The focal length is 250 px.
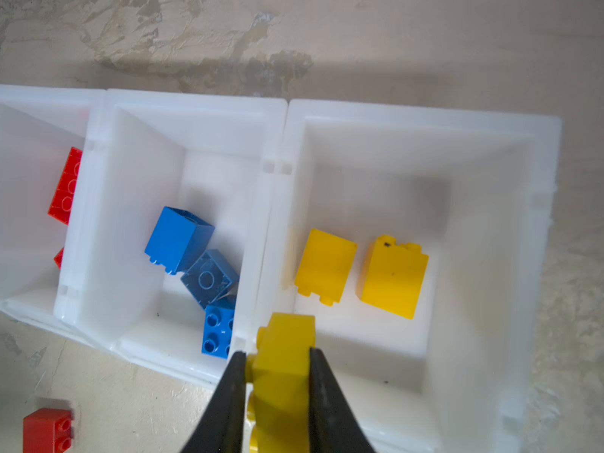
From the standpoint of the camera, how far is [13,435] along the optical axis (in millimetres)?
238

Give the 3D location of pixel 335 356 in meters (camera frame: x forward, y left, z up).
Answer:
(0.199, -0.024, -0.092)

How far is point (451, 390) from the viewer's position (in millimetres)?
156

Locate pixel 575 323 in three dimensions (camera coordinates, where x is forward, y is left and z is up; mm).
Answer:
(185, -176, -59)

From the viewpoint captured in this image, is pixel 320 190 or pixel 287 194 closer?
pixel 287 194

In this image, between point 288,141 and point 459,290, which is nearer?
point 288,141

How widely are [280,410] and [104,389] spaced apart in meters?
0.253

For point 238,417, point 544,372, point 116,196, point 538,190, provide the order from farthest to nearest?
point 544,372, point 116,196, point 538,190, point 238,417

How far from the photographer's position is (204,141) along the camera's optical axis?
196 millimetres

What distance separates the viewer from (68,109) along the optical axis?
6.55 inches

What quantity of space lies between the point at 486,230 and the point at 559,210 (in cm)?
9.0

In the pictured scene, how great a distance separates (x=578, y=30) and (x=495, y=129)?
0.501 ft

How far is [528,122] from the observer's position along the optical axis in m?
0.121

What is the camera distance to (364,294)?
16.7 centimetres

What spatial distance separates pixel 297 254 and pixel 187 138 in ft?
0.399

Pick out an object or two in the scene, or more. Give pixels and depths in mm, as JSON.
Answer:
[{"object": "yellow brick", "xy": [285, 337], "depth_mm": 94}, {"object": "yellow end bin", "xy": [425, 125], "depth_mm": 125}]

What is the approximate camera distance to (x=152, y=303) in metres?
0.212

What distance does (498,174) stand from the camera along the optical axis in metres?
0.140
